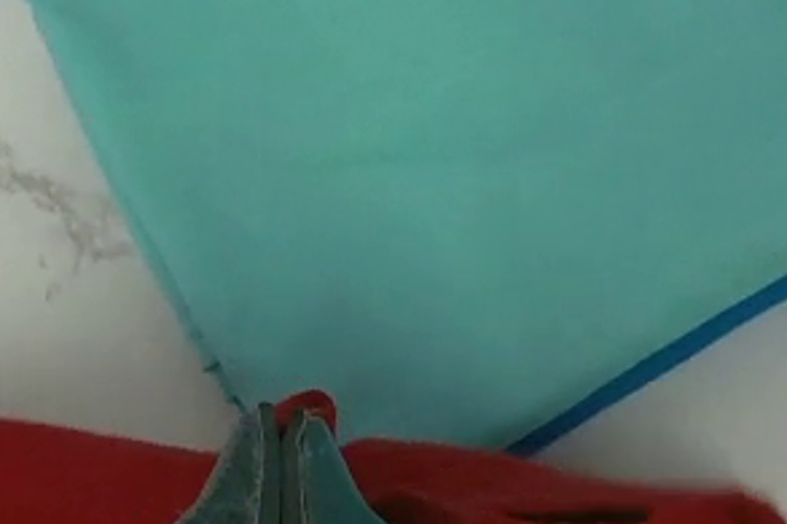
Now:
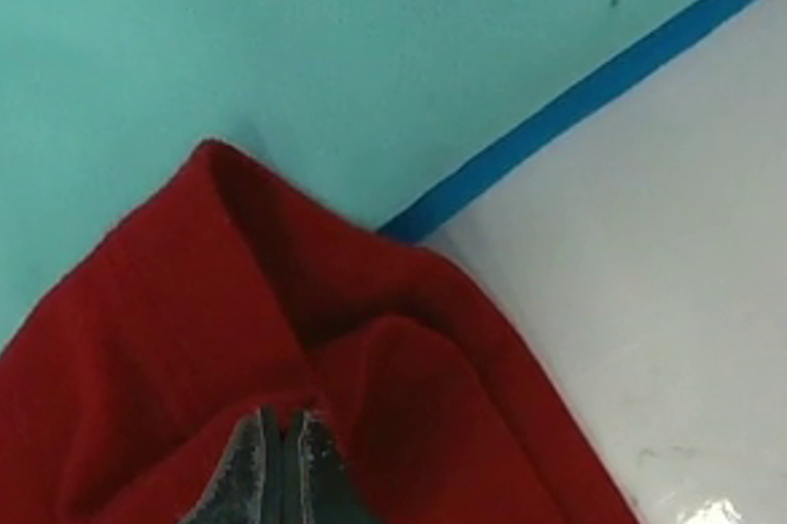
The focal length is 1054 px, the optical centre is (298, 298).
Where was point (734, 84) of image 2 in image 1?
out of view
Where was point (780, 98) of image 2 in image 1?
out of view
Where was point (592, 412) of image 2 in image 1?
[780, 507]
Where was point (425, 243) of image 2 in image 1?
[659, 382]
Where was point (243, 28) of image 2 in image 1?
[569, 218]
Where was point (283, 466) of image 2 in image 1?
on the gripper
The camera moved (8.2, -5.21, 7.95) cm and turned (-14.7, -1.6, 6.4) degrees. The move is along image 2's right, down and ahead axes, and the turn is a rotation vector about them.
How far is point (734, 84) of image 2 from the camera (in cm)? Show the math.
Same point in image 1: out of view, so can't triangulate
Depth by eye ≈ 19.2 cm
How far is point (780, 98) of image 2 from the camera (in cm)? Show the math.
Same point in image 1: out of view, so can't triangulate
Depth by eye ≈ 19.0 cm
